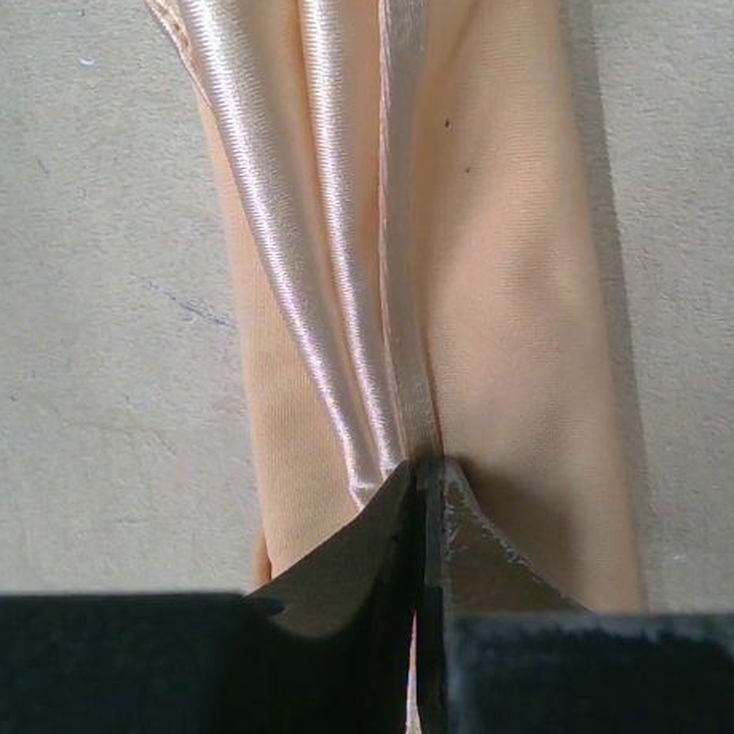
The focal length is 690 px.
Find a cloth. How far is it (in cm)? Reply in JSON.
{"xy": [383, 80], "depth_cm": 11.8}
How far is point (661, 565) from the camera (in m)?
0.147
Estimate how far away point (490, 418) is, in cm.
13.9
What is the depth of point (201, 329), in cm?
16.7
